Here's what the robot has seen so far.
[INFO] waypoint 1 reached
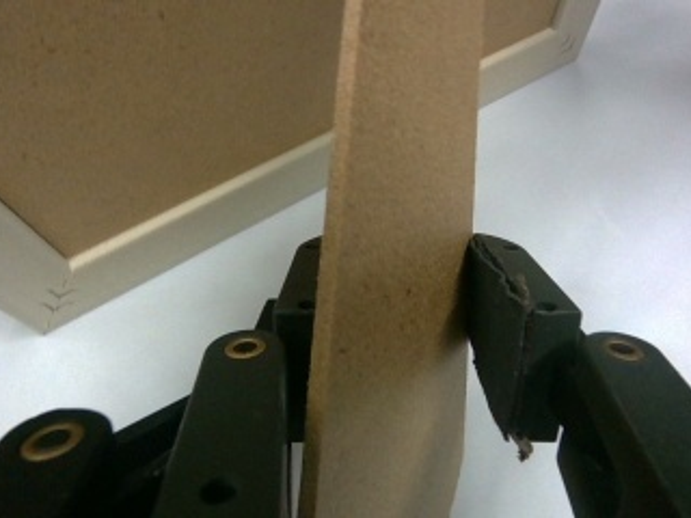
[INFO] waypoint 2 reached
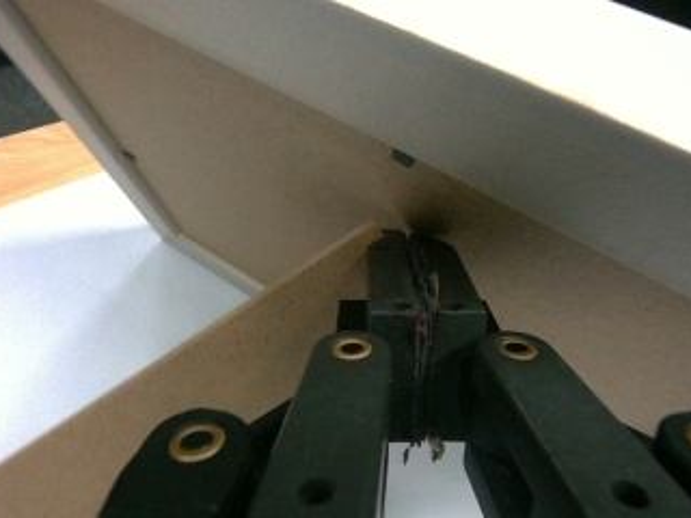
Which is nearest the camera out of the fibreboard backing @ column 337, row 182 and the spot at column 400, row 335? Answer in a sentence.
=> That would be the spot at column 400, row 335.
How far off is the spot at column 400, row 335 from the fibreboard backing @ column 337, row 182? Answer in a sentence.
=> That's roughly 65 millimetres.
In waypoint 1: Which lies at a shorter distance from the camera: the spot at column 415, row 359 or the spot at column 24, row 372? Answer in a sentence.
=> I'd say the spot at column 415, row 359.
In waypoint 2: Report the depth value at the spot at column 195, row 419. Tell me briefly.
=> Somewhere near 63 millimetres.
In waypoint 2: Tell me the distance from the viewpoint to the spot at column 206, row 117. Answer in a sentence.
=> The depth is 152 millimetres.
